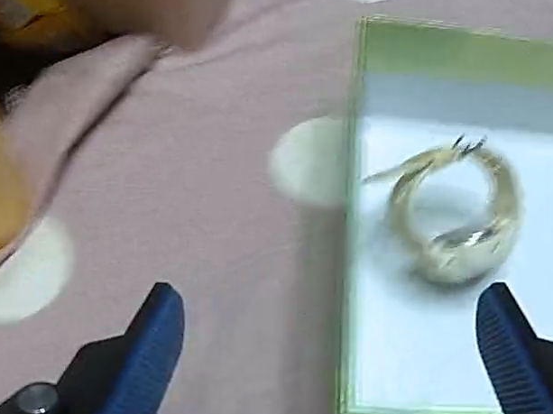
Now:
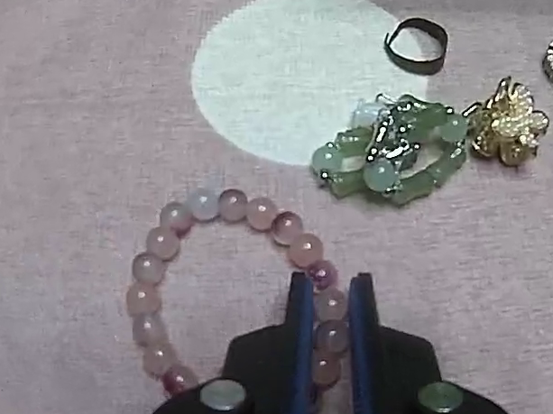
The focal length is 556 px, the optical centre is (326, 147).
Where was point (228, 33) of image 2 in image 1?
out of view
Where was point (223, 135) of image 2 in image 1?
out of view
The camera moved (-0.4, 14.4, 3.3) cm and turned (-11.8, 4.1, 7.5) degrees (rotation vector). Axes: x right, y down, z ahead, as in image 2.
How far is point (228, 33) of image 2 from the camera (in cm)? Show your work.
Match in image 1: out of view, so can't triangulate
Depth by eye ≈ 17.4 cm
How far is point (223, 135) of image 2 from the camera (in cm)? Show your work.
Match in image 1: out of view, so can't triangulate
Depth by eye ≈ 15.4 cm
